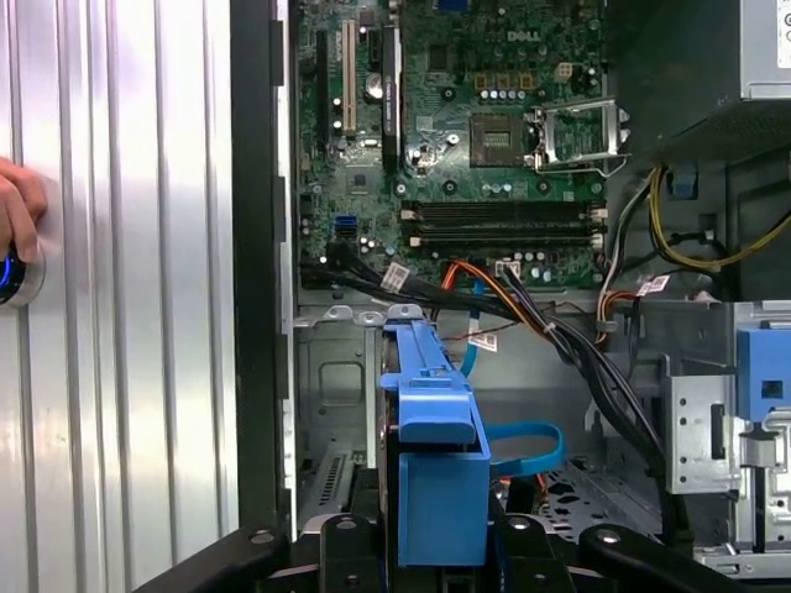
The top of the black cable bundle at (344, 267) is 85 mm above the table.
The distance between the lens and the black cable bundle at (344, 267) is 351 mm.
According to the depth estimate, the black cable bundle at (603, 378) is 304 mm from the camera.
